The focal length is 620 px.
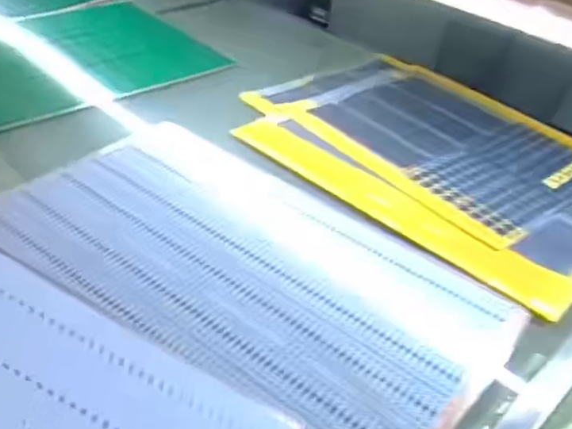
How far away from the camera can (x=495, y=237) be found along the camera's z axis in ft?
2.50

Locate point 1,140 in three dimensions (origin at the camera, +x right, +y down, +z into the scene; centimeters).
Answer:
(-40.1, -10.4, 88.6)

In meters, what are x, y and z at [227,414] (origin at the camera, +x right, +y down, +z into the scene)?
(-0.042, 0.144, 0.447)

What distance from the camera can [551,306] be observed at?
67.8 centimetres

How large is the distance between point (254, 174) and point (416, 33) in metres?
0.63

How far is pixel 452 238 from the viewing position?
0.78 m

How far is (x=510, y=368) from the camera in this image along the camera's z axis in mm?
628

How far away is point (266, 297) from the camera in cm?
68.3

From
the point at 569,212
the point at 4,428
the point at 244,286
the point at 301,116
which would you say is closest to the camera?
the point at 4,428

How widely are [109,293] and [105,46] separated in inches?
26.87

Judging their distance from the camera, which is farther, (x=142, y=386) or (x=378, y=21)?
(x=378, y=21)

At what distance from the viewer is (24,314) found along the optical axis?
1.430 ft

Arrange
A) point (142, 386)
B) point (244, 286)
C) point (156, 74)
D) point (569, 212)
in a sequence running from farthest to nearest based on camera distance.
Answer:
point (156, 74) → point (569, 212) → point (244, 286) → point (142, 386)

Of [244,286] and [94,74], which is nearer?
[244,286]

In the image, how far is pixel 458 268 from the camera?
2.468 ft

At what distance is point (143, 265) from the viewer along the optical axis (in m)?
0.72

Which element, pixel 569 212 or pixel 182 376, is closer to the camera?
pixel 182 376

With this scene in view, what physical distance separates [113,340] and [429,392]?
311 mm

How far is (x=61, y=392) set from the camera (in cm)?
40.4

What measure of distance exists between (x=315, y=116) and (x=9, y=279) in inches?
25.76

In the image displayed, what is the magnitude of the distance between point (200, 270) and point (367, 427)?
0.26 m

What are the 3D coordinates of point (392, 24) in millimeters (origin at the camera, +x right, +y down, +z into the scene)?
(238, -426, 1381)

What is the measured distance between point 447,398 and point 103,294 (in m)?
0.37
